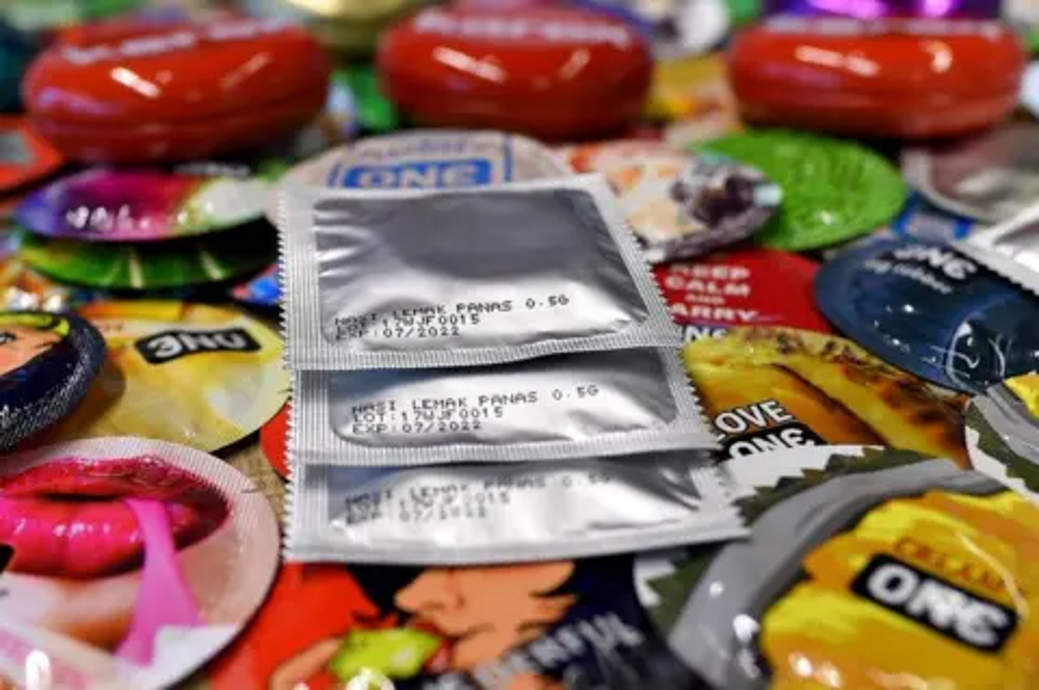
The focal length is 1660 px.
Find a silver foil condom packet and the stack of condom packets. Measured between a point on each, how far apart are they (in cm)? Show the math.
Silver foil condom packet: at (507, 509), depth: about 23.1 cm
Stack of condom packets: at (485, 379), depth: about 24.7 cm
Difference in the image plane: about 1.8 cm
Depth difference = 24.7 - 23.1 = 1.6 cm
Total distance = sqrt(difference in the image plane^2 + depth difference^2) = sqrt(1.8^2 + 1.6^2) = 2.4 cm
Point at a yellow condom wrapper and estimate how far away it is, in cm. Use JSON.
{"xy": [180, 375], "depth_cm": 26.8}
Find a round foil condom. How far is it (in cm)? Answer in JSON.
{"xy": [817, 396], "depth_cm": 25.9}
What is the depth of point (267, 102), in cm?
33.3
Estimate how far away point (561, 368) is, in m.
0.250
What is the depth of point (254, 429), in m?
0.257
